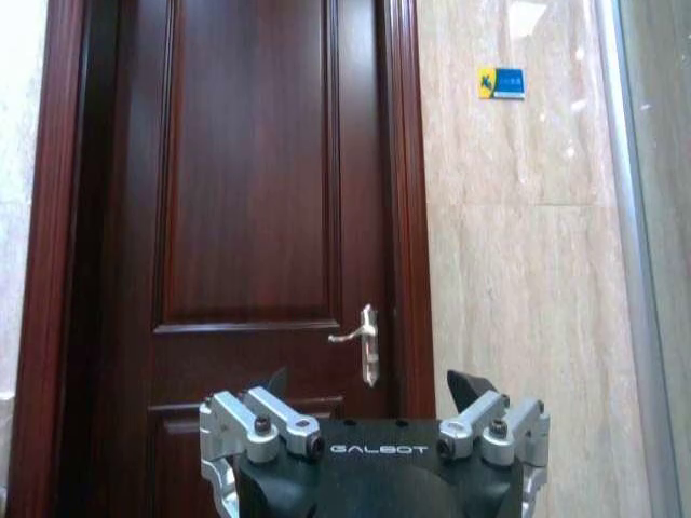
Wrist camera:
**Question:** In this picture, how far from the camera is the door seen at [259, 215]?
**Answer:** It's about 87 cm away.

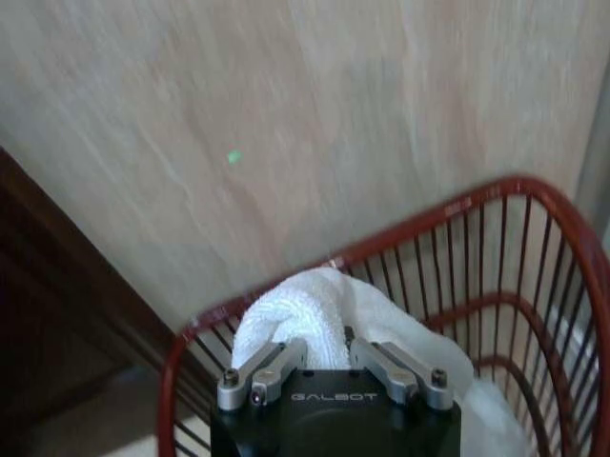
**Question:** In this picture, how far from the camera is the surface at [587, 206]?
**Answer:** It's about 31 cm away.

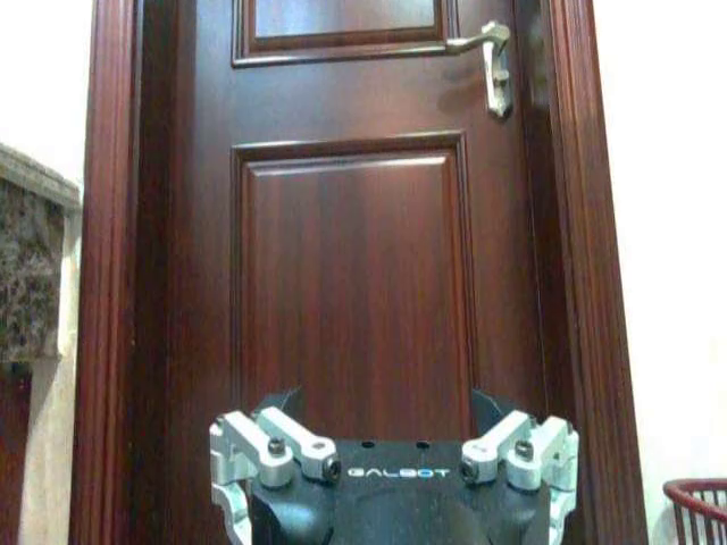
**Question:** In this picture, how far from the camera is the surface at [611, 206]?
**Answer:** It's about 55 cm away.

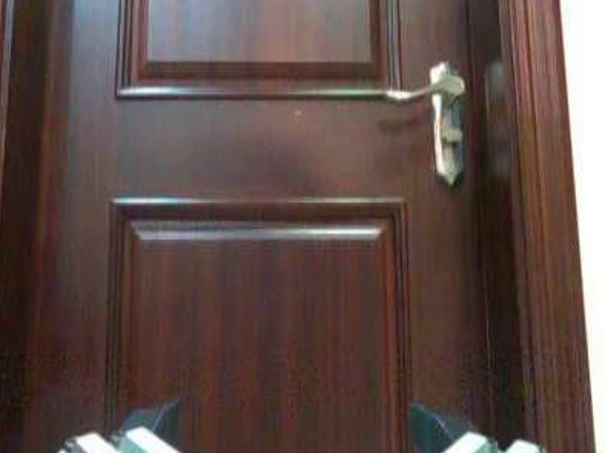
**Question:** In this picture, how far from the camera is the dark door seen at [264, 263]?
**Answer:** It's about 74 cm away.

